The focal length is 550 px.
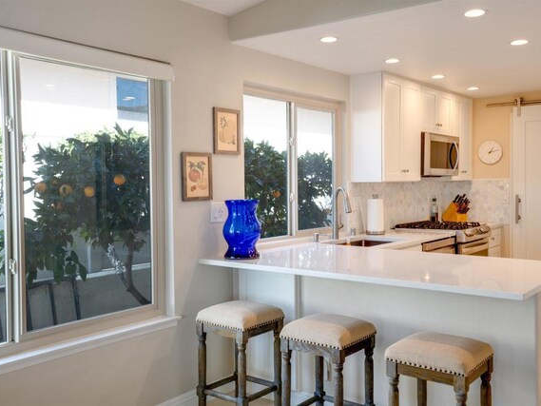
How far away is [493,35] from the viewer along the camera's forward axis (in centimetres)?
334

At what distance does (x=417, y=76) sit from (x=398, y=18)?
177 cm

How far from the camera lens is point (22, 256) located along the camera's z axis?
2.54 meters

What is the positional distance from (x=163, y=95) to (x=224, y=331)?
1379 millimetres

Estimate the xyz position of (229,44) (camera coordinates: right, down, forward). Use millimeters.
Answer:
(-262, -1020, 3532)

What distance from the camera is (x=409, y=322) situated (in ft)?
9.20

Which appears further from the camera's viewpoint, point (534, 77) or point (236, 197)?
point (534, 77)

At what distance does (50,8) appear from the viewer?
2.59 metres

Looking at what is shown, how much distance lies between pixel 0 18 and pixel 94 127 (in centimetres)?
68

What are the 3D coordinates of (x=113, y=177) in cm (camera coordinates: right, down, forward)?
(-84, -14, 297)

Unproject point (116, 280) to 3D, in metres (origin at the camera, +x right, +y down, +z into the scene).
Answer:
(-0.84, 0.42, 3.00)

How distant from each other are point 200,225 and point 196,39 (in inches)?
44.2

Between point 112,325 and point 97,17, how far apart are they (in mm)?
1597

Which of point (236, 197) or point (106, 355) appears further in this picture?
point (236, 197)

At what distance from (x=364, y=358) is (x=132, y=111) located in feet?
6.11

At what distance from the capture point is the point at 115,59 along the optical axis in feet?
9.31

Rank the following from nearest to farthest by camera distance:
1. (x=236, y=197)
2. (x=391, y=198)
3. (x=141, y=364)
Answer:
(x=141, y=364)
(x=236, y=197)
(x=391, y=198)

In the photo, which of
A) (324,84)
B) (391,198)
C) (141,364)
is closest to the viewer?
(141,364)

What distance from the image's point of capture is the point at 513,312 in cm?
247

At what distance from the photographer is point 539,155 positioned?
18.6 feet

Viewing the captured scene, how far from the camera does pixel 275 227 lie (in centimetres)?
409

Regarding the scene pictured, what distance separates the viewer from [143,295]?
124 inches

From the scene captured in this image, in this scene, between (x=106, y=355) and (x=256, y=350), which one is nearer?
(x=106, y=355)
